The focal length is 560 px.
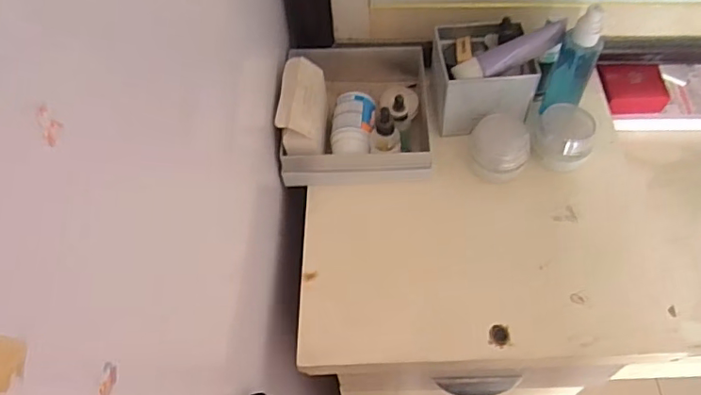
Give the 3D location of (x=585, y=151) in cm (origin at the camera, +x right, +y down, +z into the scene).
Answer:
(27.6, -5.4, 62.7)

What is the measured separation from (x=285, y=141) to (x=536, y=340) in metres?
0.324

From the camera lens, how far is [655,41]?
26.52 inches

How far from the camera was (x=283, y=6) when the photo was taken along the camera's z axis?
664mm

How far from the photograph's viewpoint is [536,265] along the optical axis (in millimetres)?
571

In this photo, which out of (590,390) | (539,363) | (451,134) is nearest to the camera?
(539,363)

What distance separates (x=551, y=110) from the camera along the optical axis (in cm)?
61.4

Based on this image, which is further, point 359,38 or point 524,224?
point 359,38

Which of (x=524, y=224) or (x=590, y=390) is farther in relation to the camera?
(x=590, y=390)

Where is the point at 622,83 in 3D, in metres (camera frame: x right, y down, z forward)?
(0.362, -0.152, 0.705)

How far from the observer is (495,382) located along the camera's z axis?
1.952 feet

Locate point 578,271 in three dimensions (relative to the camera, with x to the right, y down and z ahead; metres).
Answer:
(0.239, 0.078, 0.565)

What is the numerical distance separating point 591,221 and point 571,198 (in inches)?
1.34

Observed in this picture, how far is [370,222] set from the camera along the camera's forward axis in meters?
0.629

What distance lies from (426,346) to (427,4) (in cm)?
39.4

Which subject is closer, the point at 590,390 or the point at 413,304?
the point at 413,304

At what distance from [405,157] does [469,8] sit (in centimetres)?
20.1

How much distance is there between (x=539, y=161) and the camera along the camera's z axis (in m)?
0.625

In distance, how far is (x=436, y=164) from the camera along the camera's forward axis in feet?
2.153

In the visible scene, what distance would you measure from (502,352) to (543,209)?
170 millimetres

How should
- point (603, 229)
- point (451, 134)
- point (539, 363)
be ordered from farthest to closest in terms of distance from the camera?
point (451, 134) → point (603, 229) → point (539, 363)

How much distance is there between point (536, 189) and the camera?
24.57 inches

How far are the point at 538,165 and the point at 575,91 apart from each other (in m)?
0.094
